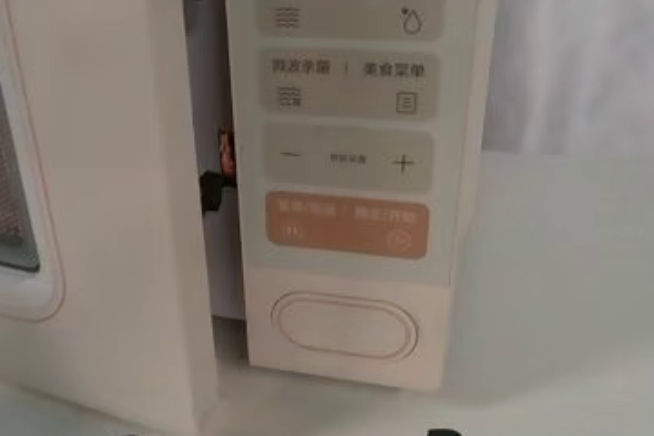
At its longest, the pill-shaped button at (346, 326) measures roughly 5.6 cm.
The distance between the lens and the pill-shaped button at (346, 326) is 27.8 cm.
